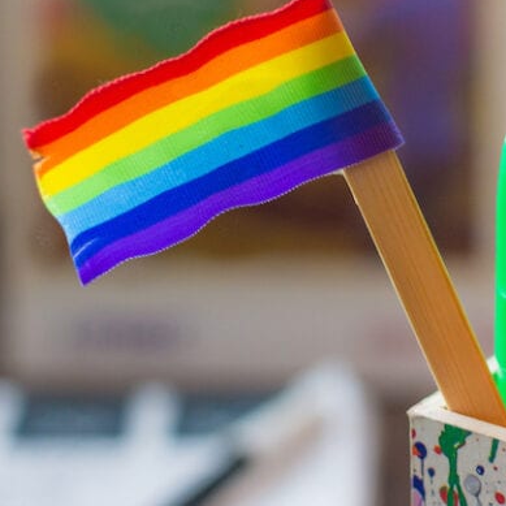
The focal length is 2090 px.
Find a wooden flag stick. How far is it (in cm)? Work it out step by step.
Location: (424, 288)
Endpoints: (367, 160), (487, 420)
Size in pixels = sqrt((487 - 367)^2 + (420 - 160)^2) = 286 px
True size ≈ 5.1 cm
Distance from the camera = focal length * true size / size in pixels = 2090 * 5.1 / 286 = 37.3 cm
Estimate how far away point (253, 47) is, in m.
0.361
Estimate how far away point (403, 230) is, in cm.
36.7
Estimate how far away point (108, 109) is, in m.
0.370
